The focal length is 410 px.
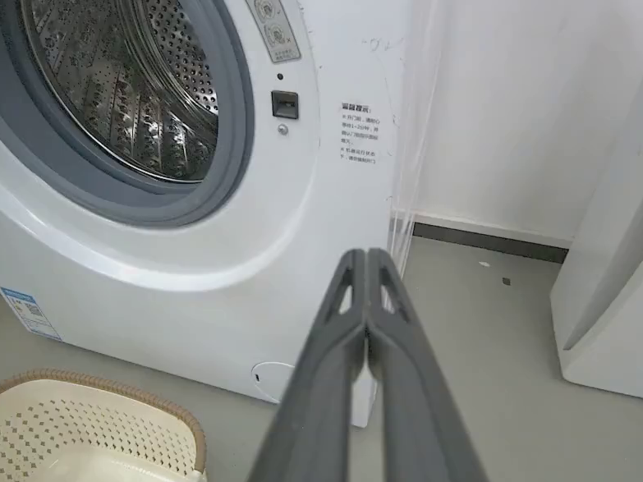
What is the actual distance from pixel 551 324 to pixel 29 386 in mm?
840

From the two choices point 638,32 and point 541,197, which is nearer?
point 638,32

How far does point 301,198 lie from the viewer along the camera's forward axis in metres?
0.387

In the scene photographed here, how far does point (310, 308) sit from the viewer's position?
449mm

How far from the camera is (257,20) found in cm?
30.6

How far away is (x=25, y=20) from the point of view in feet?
1.572

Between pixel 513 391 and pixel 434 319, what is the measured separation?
0.190m

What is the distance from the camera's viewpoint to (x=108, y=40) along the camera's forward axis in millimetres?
630

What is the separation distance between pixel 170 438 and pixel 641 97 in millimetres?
760

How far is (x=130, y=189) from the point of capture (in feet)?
1.746

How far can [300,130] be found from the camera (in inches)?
13.65

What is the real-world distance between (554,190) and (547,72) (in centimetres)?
24.1

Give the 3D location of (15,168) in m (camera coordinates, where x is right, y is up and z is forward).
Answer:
(-0.368, 0.087, 0.510)

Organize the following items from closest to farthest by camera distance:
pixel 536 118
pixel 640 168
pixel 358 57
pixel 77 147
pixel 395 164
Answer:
pixel 358 57, pixel 395 164, pixel 640 168, pixel 77 147, pixel 536 118

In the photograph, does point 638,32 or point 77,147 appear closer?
point 77,147

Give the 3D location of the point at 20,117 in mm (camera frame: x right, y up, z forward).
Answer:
(-345, 142, 484)

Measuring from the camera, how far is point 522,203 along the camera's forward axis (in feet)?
2.761
